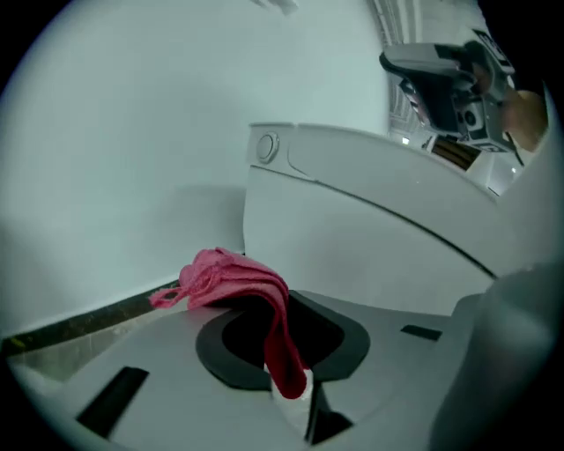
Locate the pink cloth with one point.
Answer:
[236,280]

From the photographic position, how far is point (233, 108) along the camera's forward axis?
237 millimetres

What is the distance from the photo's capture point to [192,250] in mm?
319

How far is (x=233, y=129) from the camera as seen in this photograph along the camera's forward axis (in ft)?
0.874

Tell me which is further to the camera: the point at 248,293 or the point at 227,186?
the point at 227,186

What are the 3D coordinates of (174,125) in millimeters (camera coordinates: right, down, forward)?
(-198, -186, 173)

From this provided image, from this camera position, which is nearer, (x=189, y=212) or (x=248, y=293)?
(x=248, y=293)

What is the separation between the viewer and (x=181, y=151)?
0.210 m

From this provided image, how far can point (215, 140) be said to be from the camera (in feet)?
0.819

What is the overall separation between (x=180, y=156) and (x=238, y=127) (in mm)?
152

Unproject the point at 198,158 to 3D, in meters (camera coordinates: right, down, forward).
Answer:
(-0.175, -0.144, 0.242)

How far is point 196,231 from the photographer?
311 millimetres

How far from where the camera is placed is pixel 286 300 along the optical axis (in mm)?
92

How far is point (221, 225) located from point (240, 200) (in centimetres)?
9.3

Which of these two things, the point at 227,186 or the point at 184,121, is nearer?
the point at 184,121

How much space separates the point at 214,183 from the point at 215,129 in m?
0.127

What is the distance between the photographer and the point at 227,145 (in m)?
0.277

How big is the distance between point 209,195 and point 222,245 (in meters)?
0.167
